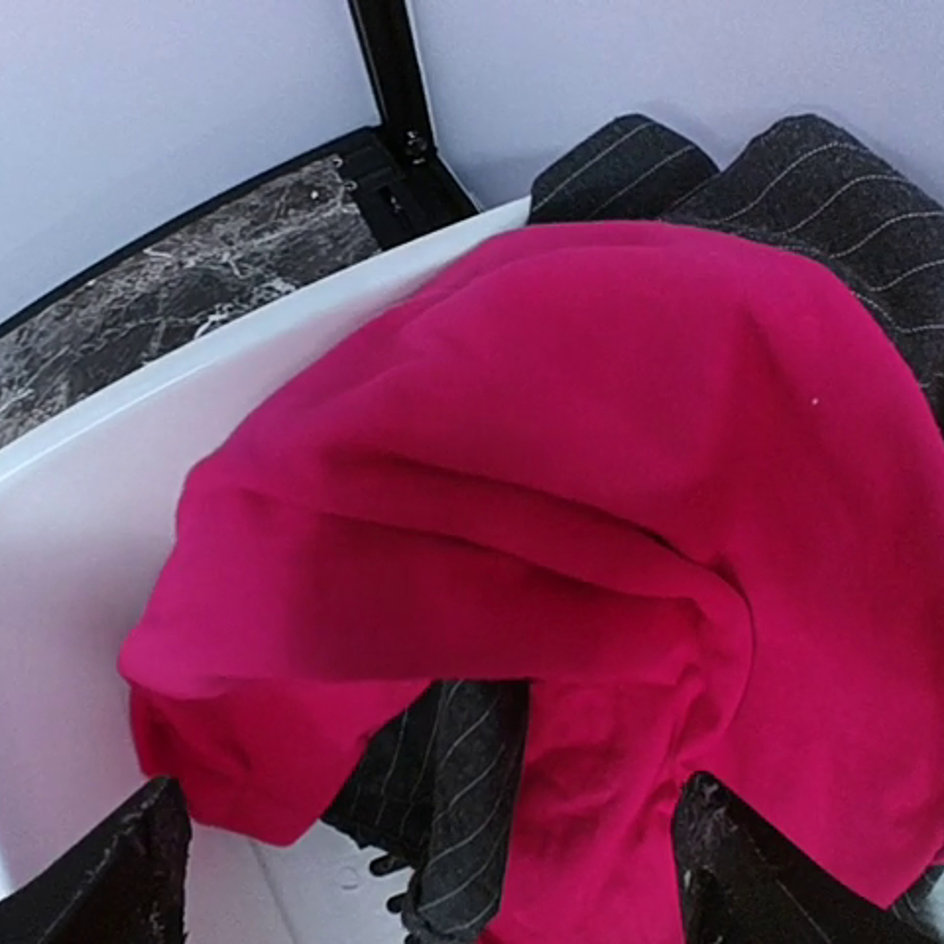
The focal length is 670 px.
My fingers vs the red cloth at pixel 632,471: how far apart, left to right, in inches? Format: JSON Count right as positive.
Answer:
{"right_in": 1.7}
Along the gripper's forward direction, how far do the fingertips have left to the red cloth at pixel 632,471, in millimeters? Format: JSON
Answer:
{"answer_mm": 66}
